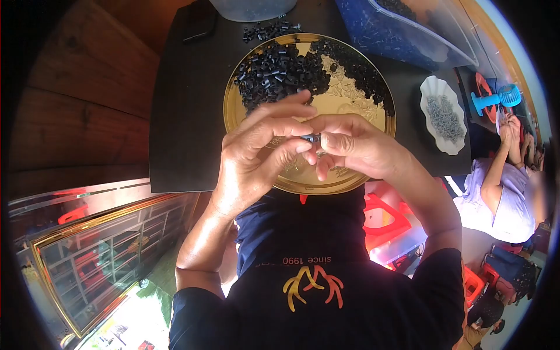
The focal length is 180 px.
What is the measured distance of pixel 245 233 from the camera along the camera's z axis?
1.494 ft

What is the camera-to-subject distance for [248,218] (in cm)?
46.8

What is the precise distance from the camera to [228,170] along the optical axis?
16.6cm

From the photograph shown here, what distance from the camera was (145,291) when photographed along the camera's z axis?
56.7 cm

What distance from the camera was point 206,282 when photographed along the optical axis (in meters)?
0.255

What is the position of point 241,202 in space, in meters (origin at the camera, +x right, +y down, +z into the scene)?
(-0.044, 0.023, 0.192)

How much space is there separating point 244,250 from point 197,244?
0.173 metres

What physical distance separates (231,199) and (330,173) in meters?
0.167

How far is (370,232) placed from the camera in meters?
0.596

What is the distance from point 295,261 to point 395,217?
607 millimetres

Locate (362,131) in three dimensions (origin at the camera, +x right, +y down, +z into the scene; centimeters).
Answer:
(9.3, -5.9, 18.7)

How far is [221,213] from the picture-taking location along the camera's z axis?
20.9cm

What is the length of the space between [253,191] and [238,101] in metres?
0.172

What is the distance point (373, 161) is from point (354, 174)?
106 mm

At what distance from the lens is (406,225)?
0.580m

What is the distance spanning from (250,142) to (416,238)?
2.380 feet

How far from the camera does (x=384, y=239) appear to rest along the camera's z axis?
59.0cm

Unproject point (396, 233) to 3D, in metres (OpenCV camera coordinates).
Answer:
(0.452, 0.205, 0.584)
